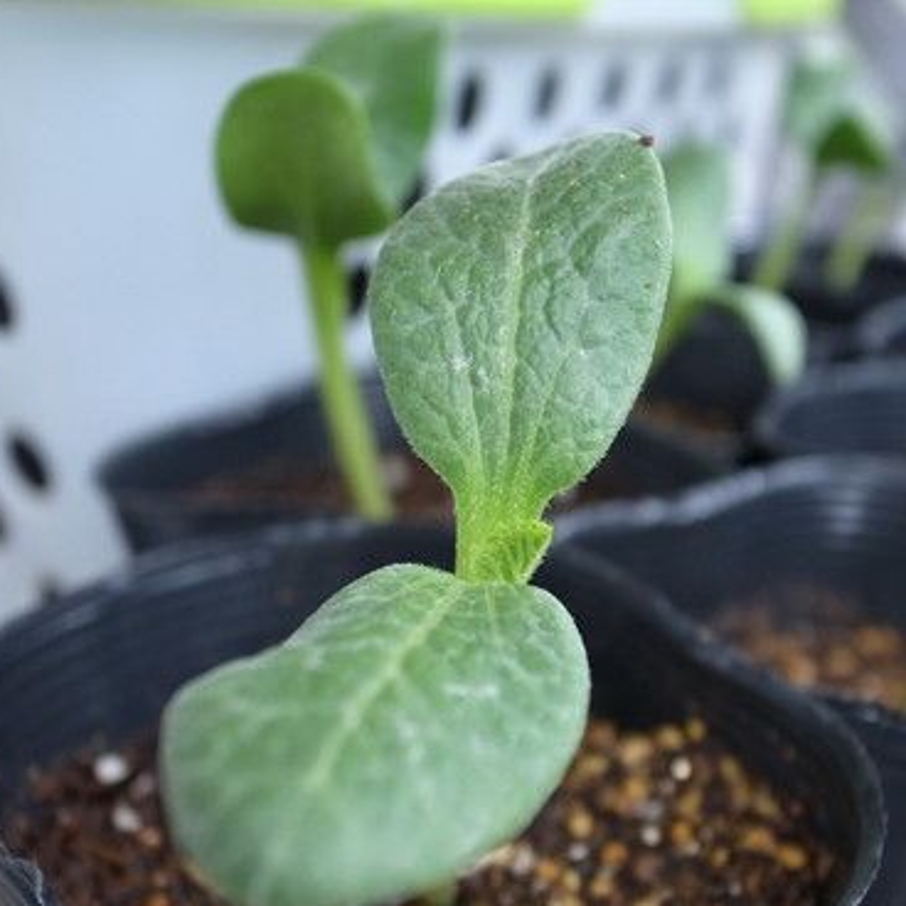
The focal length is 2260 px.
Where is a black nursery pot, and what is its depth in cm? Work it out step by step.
Position in the image: (301, 439)
Edge pixels: (99, 478), (715, 459)
Apparent size = √((715 − 99)² + (478 − 459)²) = 616 px
Real size ≈ 9.1 cm
Distance from the camera = focal length × real size / apparent size = 2260 × 9.1 / 616 = 33.4 cm
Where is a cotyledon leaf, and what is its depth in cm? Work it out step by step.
Position in the image: (523, 331)
Edge pixels: (459, 572), (582, 139)
Apparent size = √((582 − 459)² + (572 − 139)²) = 450 px
Real size ≈ 3.9 cm
Distance from the camera = focal length × real size / apparent size = 2260 × 3.9 / 450 = 19.6 cm
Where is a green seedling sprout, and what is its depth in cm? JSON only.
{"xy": [422, 643], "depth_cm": 17.8}
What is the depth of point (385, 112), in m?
0.273
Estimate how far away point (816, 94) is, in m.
0.402
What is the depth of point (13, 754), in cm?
24.3
